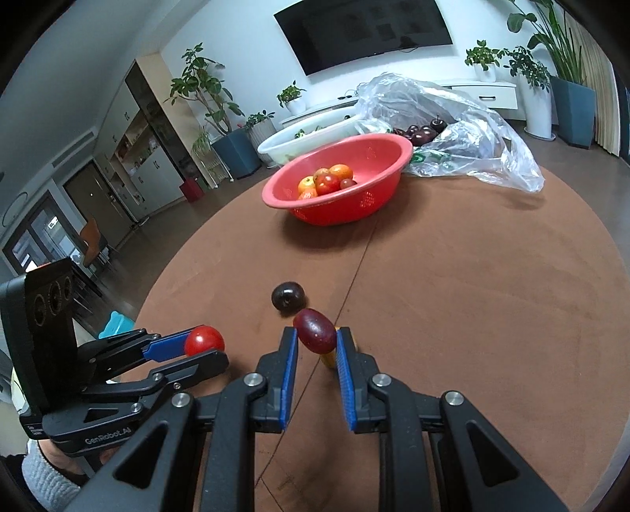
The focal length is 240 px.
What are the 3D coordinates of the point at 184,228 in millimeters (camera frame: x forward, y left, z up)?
(2264, 1391, 471)

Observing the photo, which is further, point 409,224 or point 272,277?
point 272,277

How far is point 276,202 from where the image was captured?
0.812ft

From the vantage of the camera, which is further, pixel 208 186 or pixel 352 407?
pixel 208 186

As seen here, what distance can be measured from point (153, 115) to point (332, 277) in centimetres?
361.7

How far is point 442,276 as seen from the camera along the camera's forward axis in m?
0.17

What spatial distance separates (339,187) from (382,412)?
247 millimetres

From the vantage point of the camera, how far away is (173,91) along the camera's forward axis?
5.184 ft

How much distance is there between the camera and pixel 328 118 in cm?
47.1

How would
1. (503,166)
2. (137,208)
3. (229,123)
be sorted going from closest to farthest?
(503,166) → (229,123) → (137,208)

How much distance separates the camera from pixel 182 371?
0.12 meters

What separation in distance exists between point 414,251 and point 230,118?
2.72 meters

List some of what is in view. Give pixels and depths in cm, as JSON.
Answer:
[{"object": "dark red grape", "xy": [315, 330], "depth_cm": 11.8}]

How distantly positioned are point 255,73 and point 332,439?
2700 millimetres

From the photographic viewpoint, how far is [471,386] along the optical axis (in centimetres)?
11.1

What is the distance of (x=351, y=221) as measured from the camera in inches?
10.20

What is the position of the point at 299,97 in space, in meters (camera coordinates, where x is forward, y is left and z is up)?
(1.739, 0.148, 1.563)

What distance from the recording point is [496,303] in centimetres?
13.8
